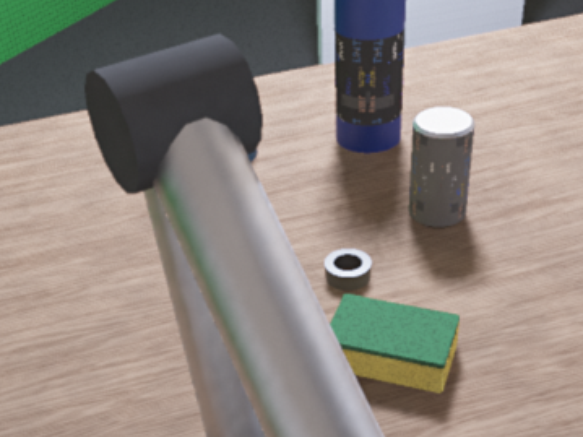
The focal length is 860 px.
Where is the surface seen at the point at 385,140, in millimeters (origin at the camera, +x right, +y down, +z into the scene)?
(122, -101, 1139)

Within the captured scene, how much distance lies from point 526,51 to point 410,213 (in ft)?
1.68

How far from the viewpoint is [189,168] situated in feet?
1.17

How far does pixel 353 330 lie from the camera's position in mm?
796

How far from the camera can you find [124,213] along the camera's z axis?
3.445ft

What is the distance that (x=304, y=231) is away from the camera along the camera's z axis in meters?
1.00

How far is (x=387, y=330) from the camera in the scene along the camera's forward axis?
79.4 cm

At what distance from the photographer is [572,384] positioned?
778 millimetres

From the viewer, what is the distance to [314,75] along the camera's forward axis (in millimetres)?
1354

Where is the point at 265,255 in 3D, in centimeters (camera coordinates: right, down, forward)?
(-1.1, 1.5, 34.5)

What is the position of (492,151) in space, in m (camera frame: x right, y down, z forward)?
(0.259, -0.085, 1.131)

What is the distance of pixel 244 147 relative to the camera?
0.39 m

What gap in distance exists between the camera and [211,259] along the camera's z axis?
347mm
